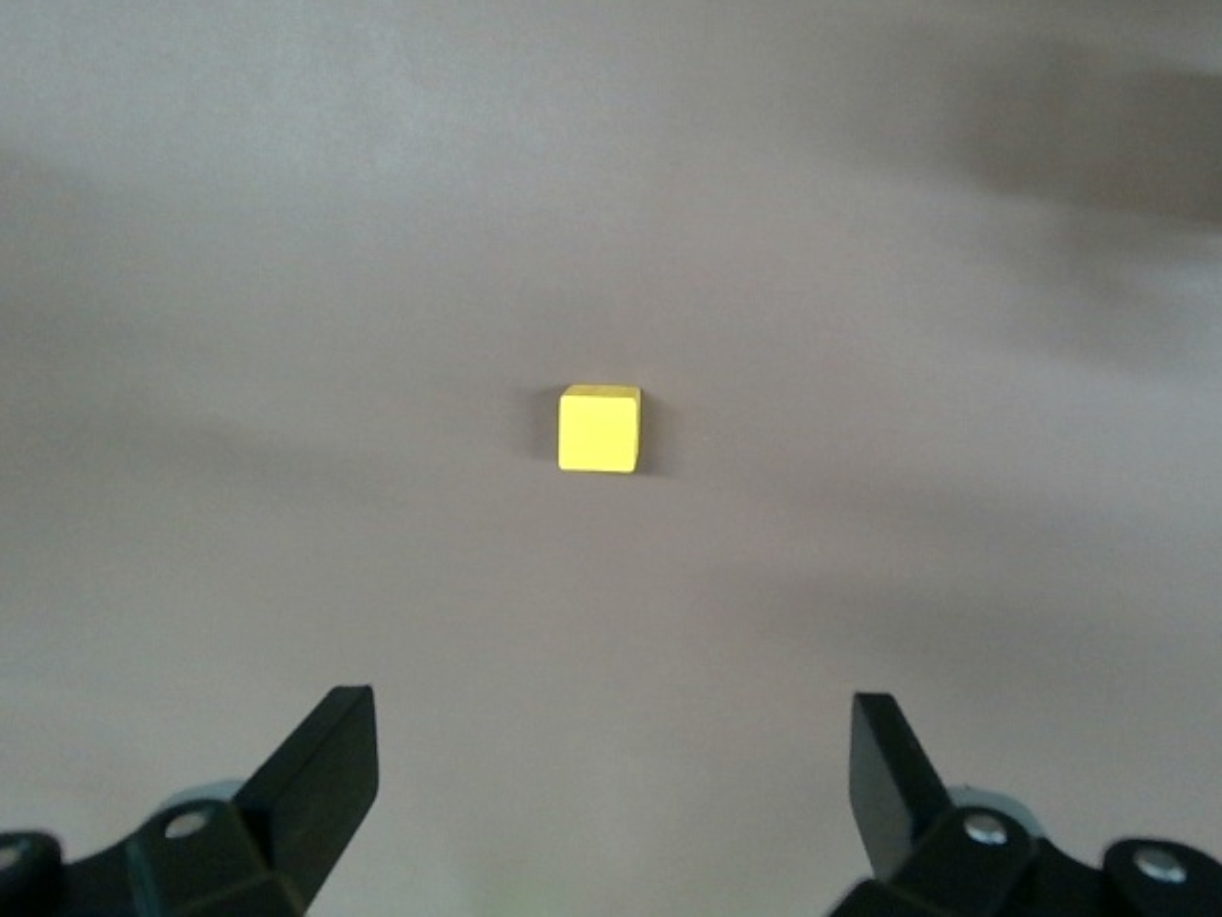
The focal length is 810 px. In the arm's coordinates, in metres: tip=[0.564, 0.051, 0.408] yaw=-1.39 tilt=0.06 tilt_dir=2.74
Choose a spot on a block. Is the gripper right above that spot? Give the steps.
Block: at (601, 430)
Going straight down, the gripper lands at: (671, 407)
Error right in the picture ≈ -0.044 m
Error up in the picture ≈ -0.006 m
Picture right, in the arm's axes = (cos(yaw), sin(yaw)) = (cos(-1.39), sin(-1.39)) = (0.180, -0.984)
Picture up, in the arm's axes = (-sin(yaw), cos(yaw)) = (0.984, 0.180)
Move = error right × picture right + error up × picture up = -0.044 × (0.180, -0.984) + (-0.006) × (0.984, 0.180) = (-0.014, 0.042) m
New position = tip + move = (0.564, 0.051) + (-0.014, 0.042) = (0.550, 0.093) m
Distance to move = √((-0.014)² + 0.042²) = 0.044 m
Lined up (within 0.02 m)? 0.044 ≥ 0.02, so no
